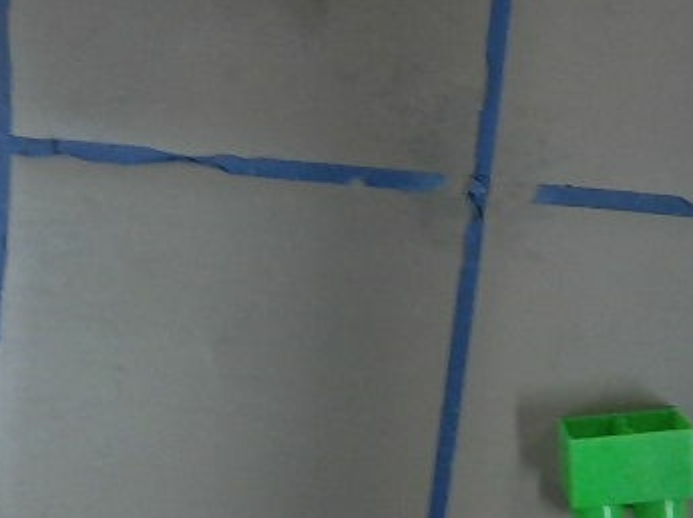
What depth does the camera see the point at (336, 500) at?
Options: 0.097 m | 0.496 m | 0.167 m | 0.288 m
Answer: 0.496 m
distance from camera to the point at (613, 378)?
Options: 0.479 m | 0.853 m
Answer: 0.479 m
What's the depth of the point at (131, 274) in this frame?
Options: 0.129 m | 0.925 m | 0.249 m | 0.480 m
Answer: 0.480 m
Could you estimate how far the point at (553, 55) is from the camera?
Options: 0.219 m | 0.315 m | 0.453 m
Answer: 0.453 m
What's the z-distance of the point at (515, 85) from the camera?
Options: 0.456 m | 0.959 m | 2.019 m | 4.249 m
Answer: 0.456 m
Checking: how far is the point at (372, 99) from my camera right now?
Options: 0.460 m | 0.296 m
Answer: 0.460 m
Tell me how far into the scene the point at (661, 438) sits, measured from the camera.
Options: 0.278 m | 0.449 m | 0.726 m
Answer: 0.449 m
